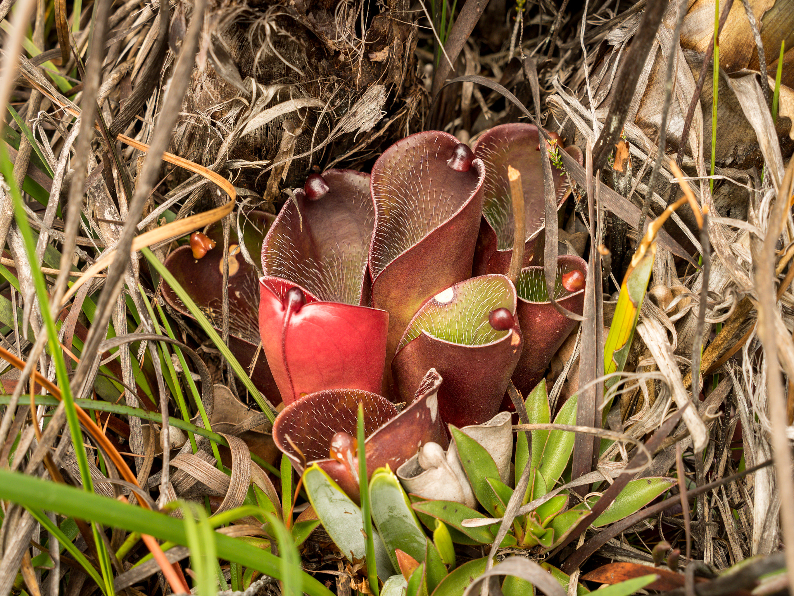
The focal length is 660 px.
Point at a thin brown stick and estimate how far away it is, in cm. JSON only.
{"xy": [517, 223], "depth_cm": 27.7}
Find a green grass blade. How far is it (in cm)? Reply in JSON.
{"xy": [209, 330], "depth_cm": 28.9}
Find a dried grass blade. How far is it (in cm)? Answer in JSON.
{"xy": [653, 511], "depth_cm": 25.0}
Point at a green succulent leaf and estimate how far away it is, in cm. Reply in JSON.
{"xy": [342, 519], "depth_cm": 27.0}
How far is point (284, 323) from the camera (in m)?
0.282
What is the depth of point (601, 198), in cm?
31.3
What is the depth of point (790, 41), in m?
0.304
